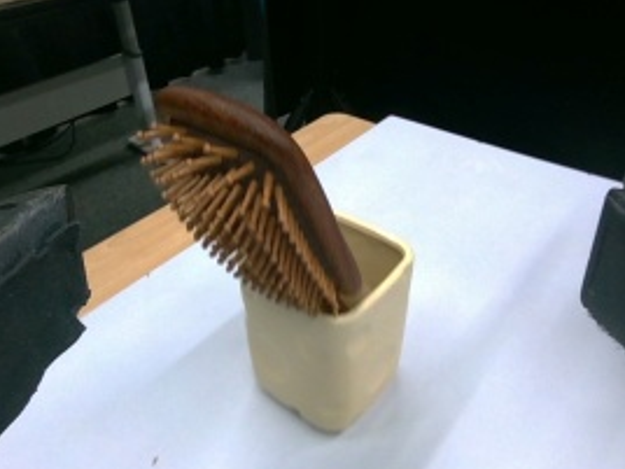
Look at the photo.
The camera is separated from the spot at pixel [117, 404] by 35 cm.
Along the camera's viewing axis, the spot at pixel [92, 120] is 212 cm out.
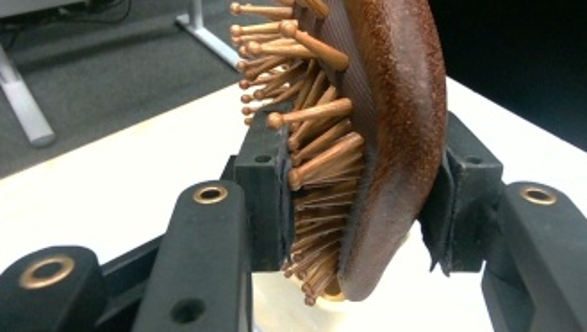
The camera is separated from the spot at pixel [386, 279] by 32 cm.
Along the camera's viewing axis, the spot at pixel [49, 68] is 153 cm out.
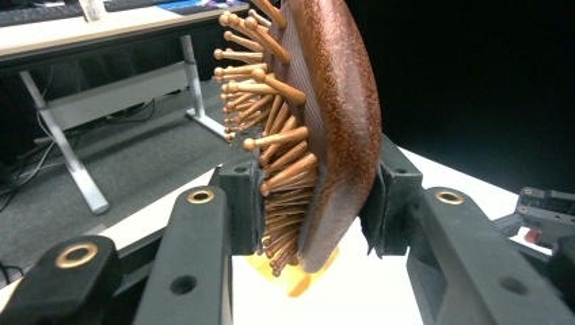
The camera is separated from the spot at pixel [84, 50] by 84 cm.
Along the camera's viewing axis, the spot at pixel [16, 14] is 104 cm out.
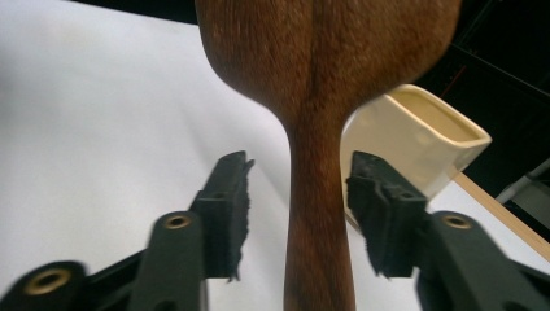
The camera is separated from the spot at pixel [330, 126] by 9 cm.
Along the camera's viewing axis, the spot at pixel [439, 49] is 8 cm out.
